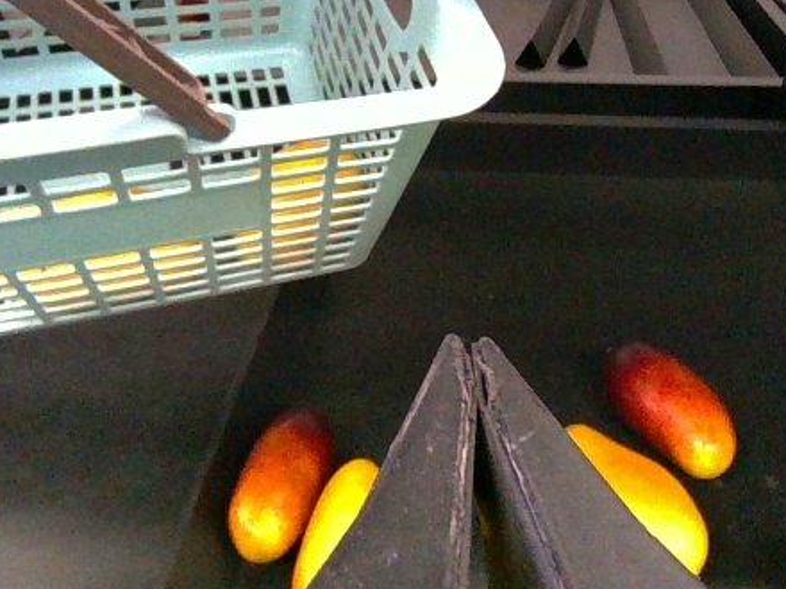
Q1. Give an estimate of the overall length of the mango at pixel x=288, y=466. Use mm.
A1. My estimate is 114 mm.

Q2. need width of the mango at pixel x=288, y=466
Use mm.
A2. Roughly 56 mm.

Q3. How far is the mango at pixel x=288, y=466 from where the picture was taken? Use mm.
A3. About 494 mm.

